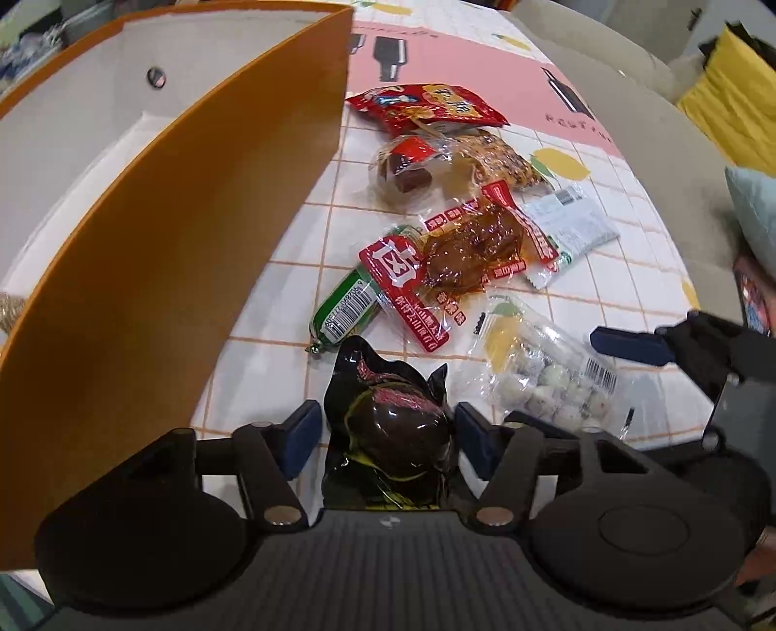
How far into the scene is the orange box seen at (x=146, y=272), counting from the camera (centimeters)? 9.0 cm
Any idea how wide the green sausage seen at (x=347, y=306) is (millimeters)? 22 mm
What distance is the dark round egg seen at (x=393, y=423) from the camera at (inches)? 5.1 in
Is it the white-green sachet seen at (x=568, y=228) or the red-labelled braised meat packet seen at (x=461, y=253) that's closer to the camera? the red-labelled braised meat packet
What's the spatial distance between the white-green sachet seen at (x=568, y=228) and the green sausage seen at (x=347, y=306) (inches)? 7.1 in
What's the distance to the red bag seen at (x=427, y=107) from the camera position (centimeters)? 25.4 cm
